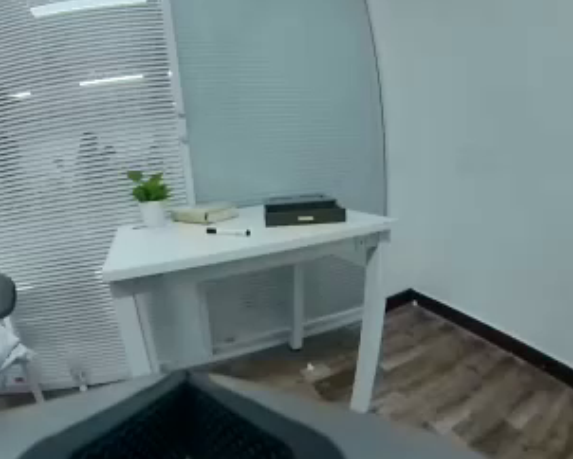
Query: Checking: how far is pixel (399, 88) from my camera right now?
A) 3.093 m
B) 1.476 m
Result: B) 1.476 m
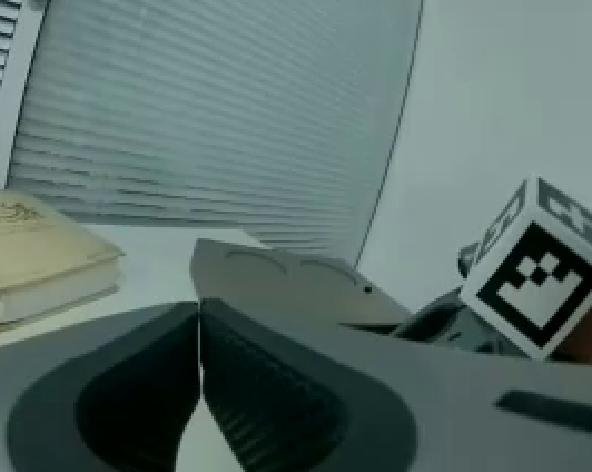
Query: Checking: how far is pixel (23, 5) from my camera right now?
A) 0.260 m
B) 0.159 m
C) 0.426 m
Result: A) 0.260 m
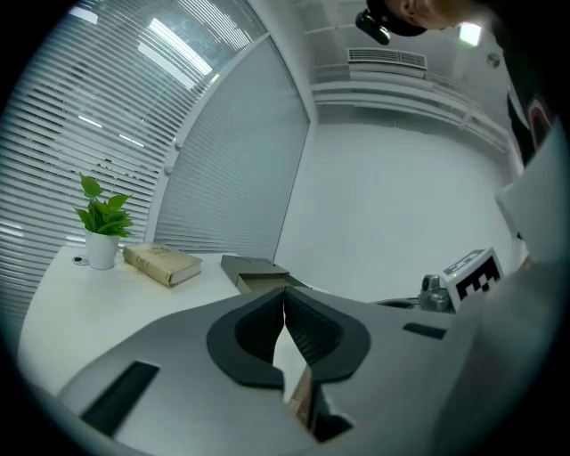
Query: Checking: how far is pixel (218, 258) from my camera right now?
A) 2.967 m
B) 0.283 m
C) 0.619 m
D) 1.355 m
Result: C) 0.619 m
